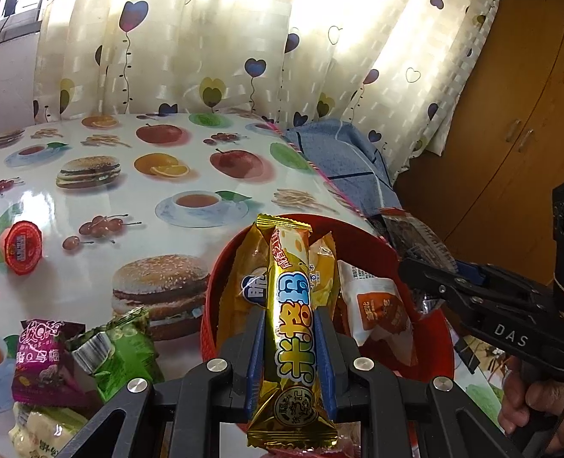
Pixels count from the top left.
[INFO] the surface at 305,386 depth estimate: 89 mm
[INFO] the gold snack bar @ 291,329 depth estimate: 106 mm
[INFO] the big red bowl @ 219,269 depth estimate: 171 mm
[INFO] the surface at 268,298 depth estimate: 122 mm
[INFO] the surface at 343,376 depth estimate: 70 mm
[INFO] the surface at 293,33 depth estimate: 533 mm
